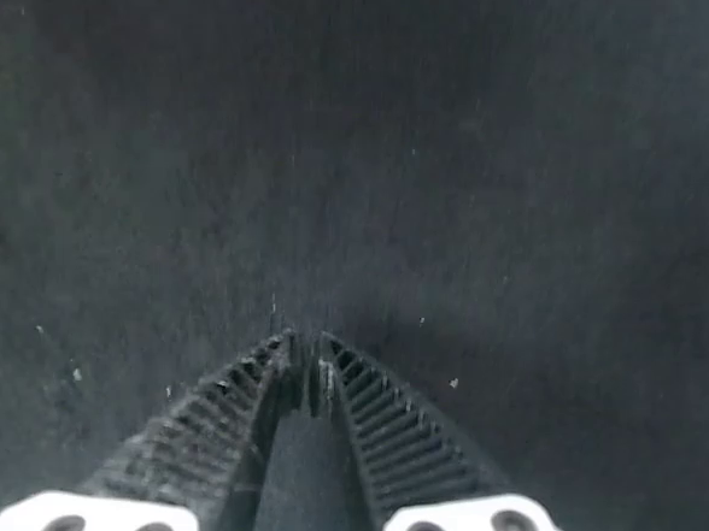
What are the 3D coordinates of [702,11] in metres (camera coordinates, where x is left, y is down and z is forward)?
(-0.109, -0.080, 0.174)

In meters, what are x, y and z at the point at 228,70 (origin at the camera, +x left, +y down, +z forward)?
(0.038, -0.059, 0.165)

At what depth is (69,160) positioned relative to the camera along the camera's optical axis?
0.160 meters

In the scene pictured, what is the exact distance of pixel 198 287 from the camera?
14.8cm

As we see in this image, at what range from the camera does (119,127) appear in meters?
0.161

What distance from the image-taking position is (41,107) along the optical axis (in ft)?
0.528

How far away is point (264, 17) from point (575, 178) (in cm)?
10.7

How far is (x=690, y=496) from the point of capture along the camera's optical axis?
16.1cm

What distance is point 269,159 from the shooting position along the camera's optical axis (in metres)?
0.163

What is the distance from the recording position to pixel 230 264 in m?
0.150

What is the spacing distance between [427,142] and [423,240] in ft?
0.108

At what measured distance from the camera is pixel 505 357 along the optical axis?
150mm

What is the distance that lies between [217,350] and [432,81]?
0.102m

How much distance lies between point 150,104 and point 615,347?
0.155 m

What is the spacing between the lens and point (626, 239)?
0.166 meters

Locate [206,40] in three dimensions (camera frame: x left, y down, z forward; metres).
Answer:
(0.045, -0.069, 0.165)

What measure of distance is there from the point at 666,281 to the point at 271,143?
0.123 metres

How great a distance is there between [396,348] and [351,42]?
9.4cm
